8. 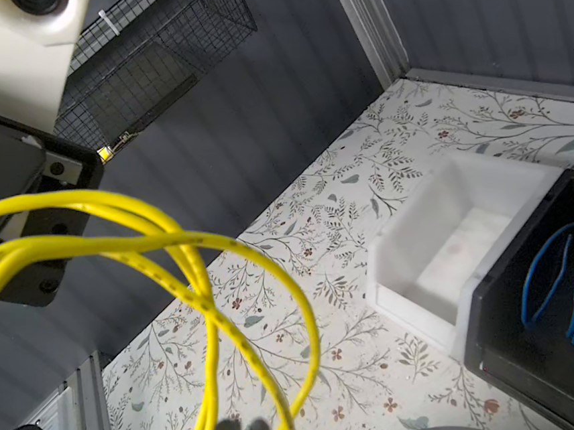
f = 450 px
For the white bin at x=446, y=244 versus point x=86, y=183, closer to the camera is point x=86, y=183.
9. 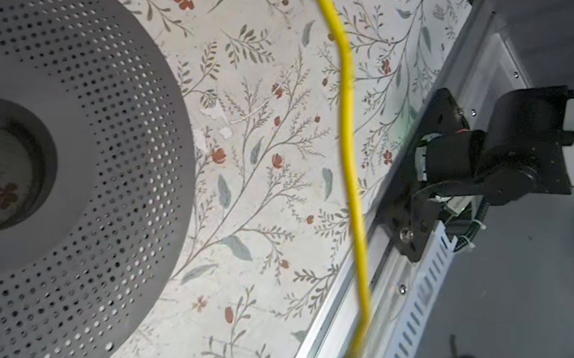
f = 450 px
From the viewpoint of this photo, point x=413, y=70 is 513 millimetres away.
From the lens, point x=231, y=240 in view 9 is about 343 millimetres away.
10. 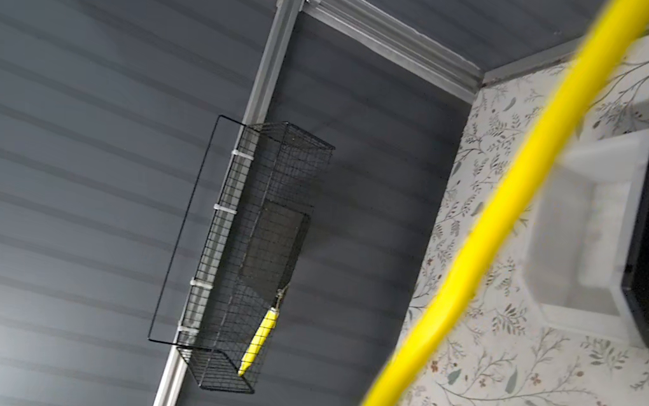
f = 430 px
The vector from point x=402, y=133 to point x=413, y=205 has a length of 132 millimetres.
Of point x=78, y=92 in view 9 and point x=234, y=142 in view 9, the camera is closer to point x=78, y=92 in view 9.
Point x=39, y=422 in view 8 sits 731 millimetres from the camera.
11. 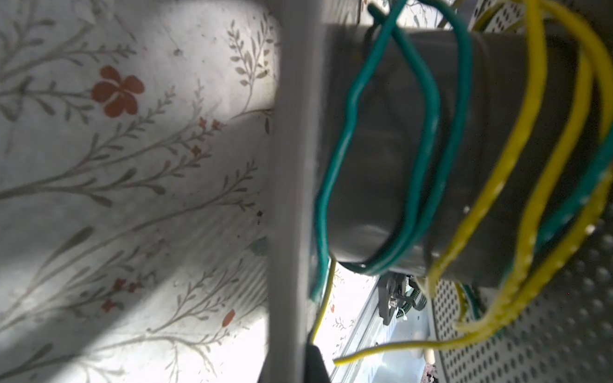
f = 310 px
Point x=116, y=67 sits 86 millimetres from the camera.
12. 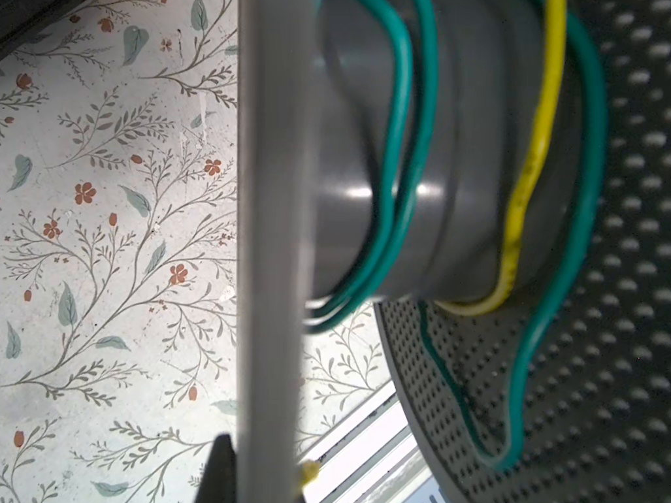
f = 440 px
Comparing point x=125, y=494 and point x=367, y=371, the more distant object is point x=367, y=371.
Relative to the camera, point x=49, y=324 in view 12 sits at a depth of 309 millimetres.
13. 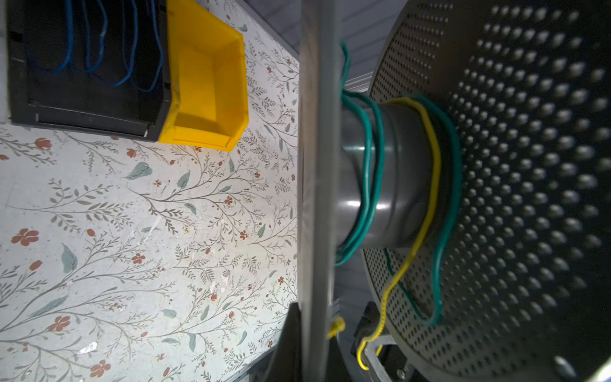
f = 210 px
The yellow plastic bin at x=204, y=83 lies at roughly 382 millimetres from the camera.
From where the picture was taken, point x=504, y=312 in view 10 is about 572 millimetres away.
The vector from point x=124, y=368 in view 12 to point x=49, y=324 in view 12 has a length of 66 millimetres.
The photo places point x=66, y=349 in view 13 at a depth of 242 millimetres.
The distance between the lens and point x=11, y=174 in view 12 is 292 millimetres.
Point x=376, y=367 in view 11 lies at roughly 387 millimetres from the camera.
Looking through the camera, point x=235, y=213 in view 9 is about 347 millimetres away.
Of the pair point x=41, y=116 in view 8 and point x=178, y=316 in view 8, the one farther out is point x=178, y=316 in view 8.
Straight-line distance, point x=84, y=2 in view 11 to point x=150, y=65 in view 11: 22 millimetres.
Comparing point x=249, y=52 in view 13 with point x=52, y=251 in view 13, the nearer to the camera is point x=52, y=251 in view 13.
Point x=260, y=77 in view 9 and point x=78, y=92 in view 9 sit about 183 millimetres from each other.
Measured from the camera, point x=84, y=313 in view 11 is 88 millimetres away.
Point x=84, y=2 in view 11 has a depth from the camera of 77 millimetres.
